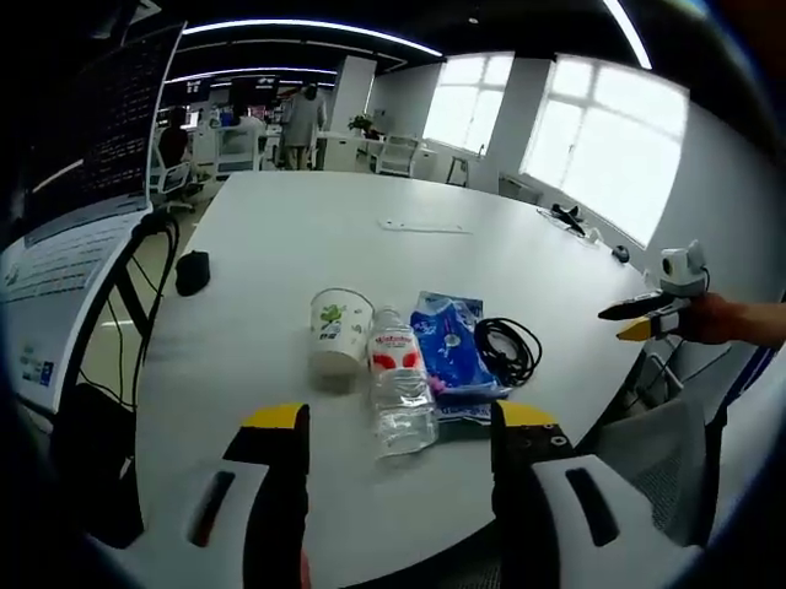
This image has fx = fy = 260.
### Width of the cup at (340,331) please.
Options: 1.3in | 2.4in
2.4in

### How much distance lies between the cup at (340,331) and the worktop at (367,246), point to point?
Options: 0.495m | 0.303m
0.303m

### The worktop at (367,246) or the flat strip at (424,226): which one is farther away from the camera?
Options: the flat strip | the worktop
the flat strip

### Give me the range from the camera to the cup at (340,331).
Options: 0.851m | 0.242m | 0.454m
0.242m

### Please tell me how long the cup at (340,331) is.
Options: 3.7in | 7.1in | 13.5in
3.7in

